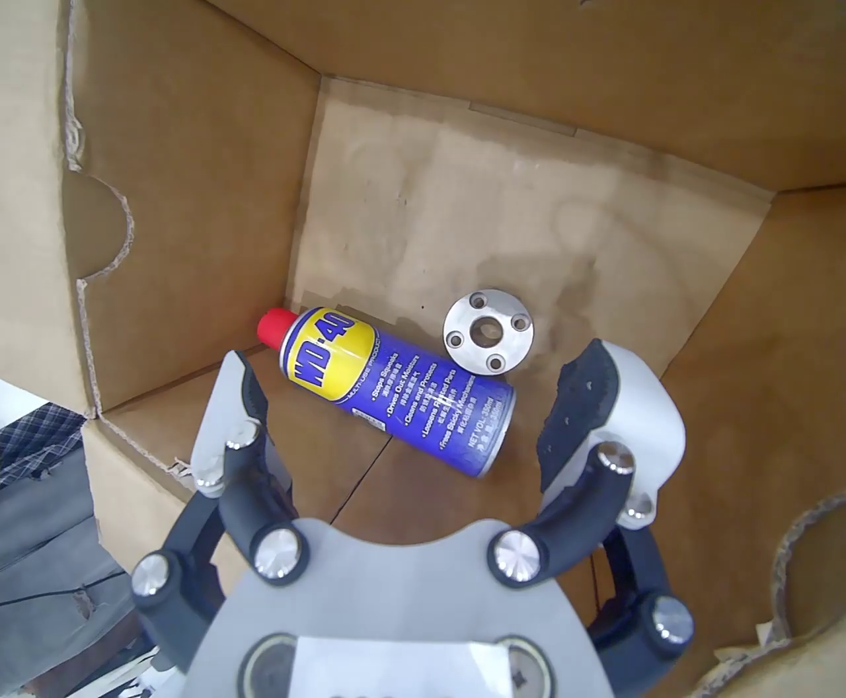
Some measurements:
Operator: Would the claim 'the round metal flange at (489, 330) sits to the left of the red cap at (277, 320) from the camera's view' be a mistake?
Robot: yes
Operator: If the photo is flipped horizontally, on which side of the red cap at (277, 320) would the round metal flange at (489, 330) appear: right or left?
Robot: left
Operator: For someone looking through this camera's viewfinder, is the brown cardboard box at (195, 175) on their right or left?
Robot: left
